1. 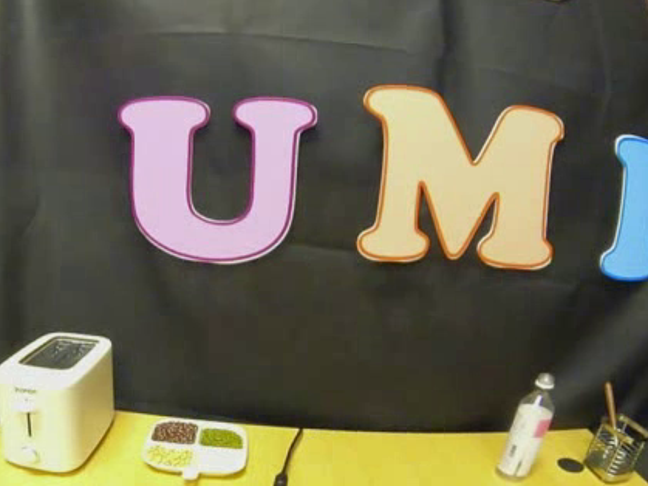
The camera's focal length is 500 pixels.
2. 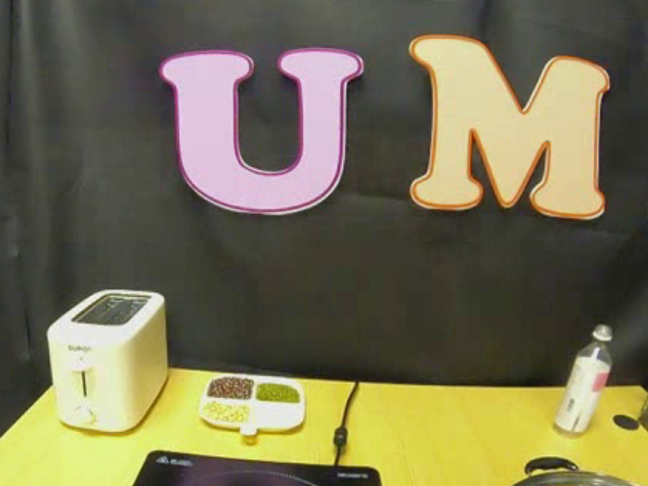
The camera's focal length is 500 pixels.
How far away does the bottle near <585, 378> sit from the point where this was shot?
~0.64 m
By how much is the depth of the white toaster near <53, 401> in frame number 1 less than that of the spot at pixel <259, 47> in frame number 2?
0.23 m
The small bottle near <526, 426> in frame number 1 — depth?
~0.65 m
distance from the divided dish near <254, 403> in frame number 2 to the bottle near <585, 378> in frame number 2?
~0.50 m
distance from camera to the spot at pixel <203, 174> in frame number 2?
~0.74 m
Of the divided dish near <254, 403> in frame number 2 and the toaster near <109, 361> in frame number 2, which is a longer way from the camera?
The divided dish
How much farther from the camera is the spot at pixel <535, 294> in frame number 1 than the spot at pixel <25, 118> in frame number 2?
0.11 m
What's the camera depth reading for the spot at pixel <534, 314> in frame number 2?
~0.80 m
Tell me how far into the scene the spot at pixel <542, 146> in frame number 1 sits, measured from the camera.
~0.79 m
